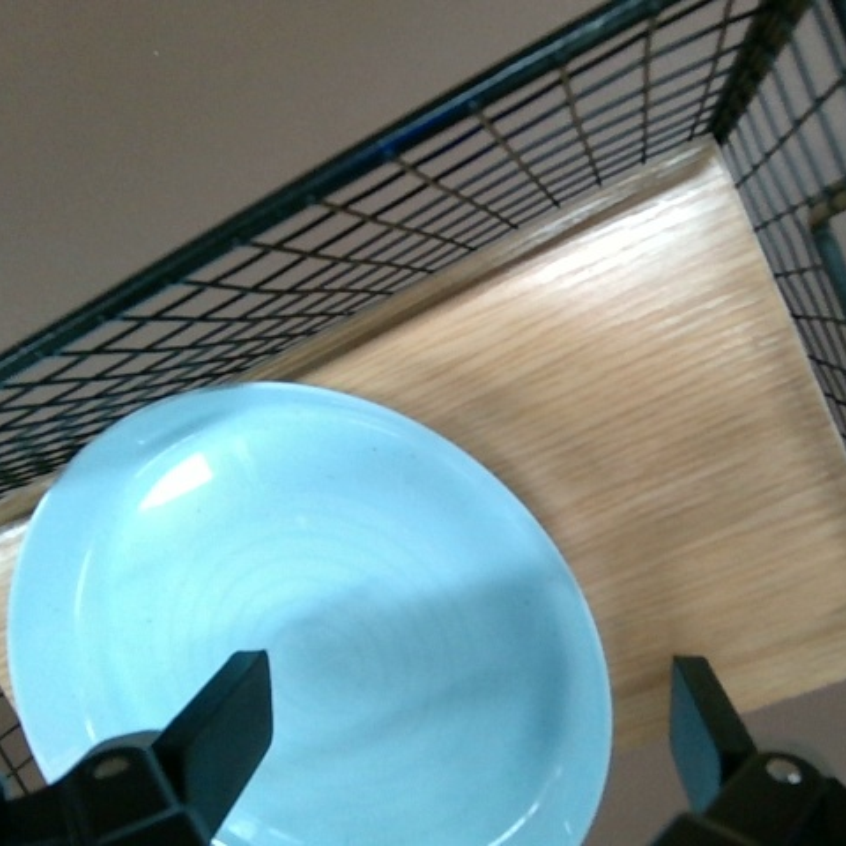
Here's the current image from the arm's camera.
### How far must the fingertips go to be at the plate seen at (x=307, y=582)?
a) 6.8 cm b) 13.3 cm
a)

